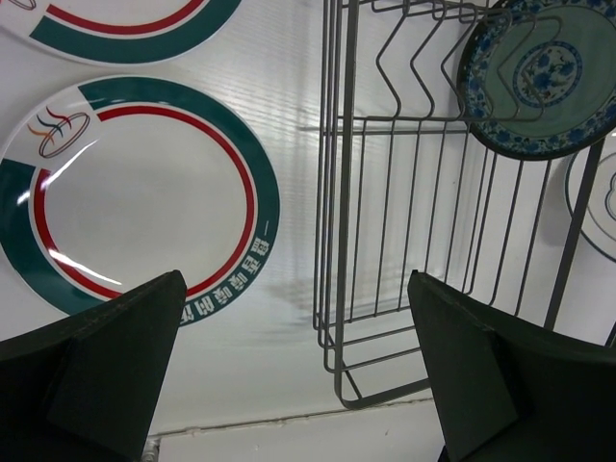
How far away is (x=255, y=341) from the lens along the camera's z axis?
0.379 metres

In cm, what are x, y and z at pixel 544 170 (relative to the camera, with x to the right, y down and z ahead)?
(29.3, -7.6, 47.1)

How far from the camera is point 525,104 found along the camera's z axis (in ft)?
1.133

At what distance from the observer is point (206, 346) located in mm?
360

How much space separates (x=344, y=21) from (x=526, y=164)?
28.9 centimetres

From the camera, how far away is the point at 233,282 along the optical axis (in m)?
0.337

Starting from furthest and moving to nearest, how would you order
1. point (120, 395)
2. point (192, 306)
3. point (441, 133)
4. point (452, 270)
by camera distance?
point (452, 270), point (441, 133), point (192, 306), point (120, 395)

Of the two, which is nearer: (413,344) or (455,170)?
(455,170)

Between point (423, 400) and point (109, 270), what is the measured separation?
43.8cm

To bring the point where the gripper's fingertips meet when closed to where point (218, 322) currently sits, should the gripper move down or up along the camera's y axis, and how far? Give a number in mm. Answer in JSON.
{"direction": "down", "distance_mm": 68}

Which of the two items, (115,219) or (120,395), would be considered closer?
(120,395)

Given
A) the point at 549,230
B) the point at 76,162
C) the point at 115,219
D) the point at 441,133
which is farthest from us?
the point at 549,230

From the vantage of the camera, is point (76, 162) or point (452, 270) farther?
point (452, 270)

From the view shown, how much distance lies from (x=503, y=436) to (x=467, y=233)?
0.397 meters

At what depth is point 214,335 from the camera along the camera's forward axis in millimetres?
359

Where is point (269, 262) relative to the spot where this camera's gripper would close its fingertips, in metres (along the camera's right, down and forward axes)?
(-0.034, 0.011, 0.208)

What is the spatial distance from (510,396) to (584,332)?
72.0 cm

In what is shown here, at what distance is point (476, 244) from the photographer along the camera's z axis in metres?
0.458

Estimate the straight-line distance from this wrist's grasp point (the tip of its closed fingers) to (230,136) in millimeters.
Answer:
187

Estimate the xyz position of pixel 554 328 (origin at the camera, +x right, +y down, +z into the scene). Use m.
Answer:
(0.388, 0.155, 0.597)

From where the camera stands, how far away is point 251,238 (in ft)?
1.096

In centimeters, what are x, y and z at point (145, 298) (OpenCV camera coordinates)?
(-5.0, 2.0, 11.4)

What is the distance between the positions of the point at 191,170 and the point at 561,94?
1.066 feet

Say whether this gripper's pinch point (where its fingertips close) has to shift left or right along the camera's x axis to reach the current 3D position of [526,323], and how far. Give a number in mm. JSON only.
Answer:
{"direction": "right", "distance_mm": 57}

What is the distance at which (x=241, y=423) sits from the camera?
0.408m

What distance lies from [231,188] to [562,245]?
480 millimetres

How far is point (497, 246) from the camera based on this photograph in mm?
477
